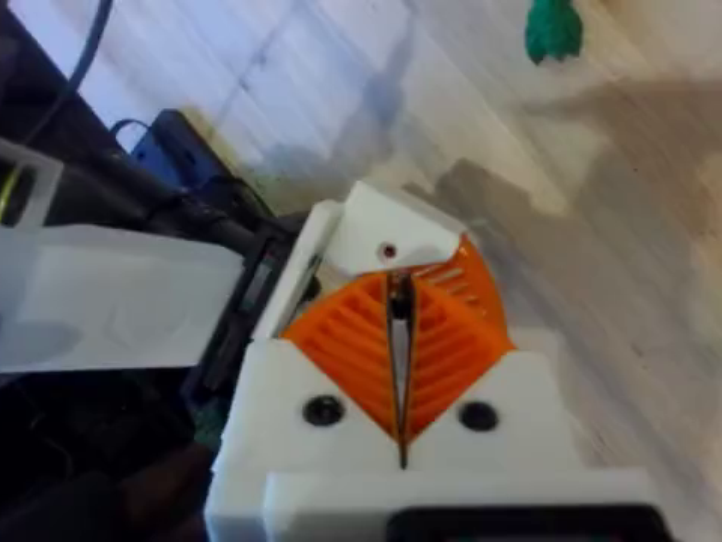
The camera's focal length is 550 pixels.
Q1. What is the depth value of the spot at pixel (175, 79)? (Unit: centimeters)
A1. 46.8 centimeters.

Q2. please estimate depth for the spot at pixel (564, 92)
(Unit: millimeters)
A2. 353 millimeters.

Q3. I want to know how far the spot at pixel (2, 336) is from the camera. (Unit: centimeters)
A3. 19.6 centimeters.

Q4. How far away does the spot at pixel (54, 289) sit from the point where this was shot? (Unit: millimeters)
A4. 200 millimeters.

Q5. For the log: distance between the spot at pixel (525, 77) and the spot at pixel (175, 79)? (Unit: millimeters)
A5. 288 millimeters.

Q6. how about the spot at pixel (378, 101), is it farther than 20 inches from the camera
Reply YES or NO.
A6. NO.

